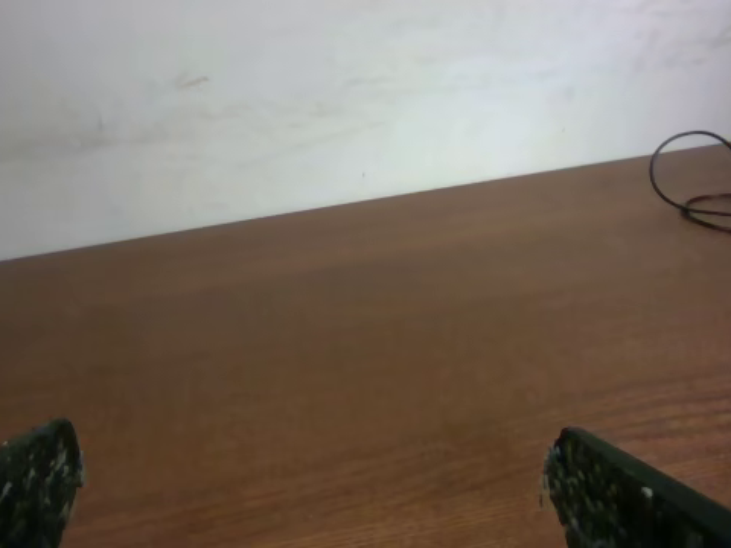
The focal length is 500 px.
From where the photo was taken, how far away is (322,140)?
589mm

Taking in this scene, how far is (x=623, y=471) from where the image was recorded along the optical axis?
80 mm

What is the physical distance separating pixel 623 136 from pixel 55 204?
72.1 cm

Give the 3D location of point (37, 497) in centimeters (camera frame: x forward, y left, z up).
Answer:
(7.6, 5.4, -3.6)

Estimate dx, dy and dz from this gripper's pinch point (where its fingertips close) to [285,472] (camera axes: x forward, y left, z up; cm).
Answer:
(19.3, 3.9, -8.3)

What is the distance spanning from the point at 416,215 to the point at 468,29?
0.22 meters

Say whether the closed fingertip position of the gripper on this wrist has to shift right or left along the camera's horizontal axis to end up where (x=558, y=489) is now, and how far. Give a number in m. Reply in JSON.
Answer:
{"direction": "right", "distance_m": 0.046}

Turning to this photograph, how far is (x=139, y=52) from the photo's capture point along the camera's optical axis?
1.639 feet

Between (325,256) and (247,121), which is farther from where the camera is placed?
(247,121)

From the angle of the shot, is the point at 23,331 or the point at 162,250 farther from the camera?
the point at 162,250

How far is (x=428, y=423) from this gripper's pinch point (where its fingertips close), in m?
0.23

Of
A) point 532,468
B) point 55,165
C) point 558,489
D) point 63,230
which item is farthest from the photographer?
point 63,230

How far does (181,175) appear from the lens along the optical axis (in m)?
0.57

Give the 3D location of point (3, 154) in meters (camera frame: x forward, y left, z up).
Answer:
(0.514, 0.401, 0.133)

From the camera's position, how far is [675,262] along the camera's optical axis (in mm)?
463

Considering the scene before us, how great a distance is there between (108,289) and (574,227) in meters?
0.48

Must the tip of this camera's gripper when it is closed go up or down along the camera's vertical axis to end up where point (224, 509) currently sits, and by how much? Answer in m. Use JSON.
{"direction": "down", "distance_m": 0.097}

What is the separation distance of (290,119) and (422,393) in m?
0.37

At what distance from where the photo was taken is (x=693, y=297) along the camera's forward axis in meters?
0.41

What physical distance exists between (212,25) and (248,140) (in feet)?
0.41

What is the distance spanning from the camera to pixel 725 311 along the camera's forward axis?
0.40 metres

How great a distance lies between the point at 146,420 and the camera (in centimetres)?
32.9

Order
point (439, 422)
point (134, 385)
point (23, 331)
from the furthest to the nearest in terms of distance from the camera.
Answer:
1. point (23, 331)
2. point (134, 385)
3. point (439, 422)

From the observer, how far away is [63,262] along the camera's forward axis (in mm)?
547

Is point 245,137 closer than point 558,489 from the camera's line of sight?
No

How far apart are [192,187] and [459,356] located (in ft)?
1.26

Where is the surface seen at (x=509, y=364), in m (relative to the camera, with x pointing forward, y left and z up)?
(0.360, -0.101, -0.064)
